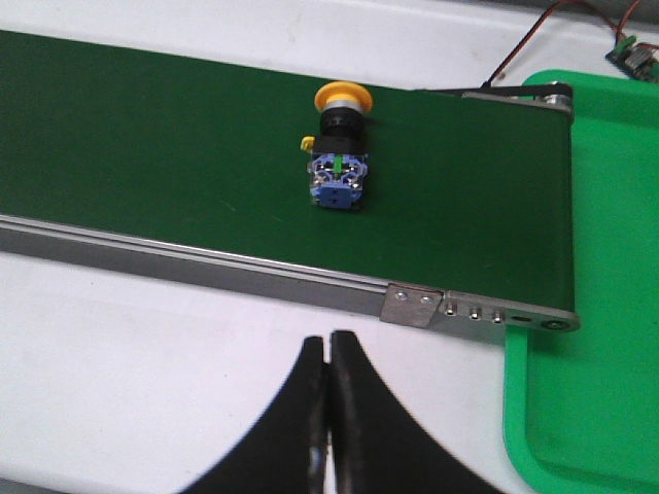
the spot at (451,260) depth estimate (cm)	31.0
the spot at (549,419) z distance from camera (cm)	33.2
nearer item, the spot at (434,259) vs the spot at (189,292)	spot at (434,259)
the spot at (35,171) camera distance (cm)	33.1
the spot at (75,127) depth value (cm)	34.7
